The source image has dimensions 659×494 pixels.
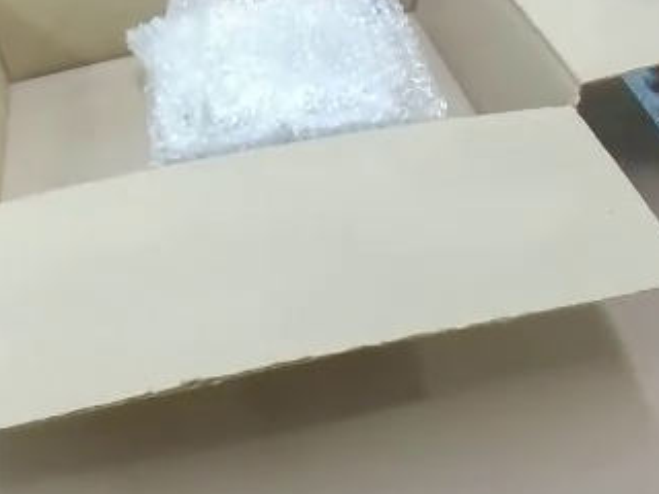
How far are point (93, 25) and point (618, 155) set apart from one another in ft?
1.333

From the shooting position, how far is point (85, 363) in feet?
0.889

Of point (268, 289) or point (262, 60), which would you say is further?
point (262, 60)

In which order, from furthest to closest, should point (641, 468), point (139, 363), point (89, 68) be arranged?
point (89, 68) > point (641, 468) > point (139, 363)

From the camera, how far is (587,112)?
53.4cm

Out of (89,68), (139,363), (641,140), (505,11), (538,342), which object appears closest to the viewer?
(139,363)

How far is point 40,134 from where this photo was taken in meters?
0.511

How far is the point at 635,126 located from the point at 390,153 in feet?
0.899

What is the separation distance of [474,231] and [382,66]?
170mm

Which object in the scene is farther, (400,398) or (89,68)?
(89,68)

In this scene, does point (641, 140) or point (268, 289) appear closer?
point (268, 289)

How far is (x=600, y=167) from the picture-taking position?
0.346 m

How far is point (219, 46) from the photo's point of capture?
1.445 ft

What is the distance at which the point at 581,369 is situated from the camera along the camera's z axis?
0.391 meters

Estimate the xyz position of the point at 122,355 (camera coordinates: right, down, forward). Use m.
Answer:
(-0.080, 0.041, 0.273)

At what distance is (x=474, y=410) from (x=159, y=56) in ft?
0.919

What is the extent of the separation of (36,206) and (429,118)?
235 mm

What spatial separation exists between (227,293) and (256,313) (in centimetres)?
1.6

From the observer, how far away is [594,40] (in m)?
0.399

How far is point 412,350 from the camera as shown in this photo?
0.399m

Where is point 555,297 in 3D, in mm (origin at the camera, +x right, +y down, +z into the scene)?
(92, 19, 291)

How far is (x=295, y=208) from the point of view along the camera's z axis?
0.325 meters

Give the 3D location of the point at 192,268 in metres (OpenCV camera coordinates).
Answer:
(-0.057, 0.008, 0.302)
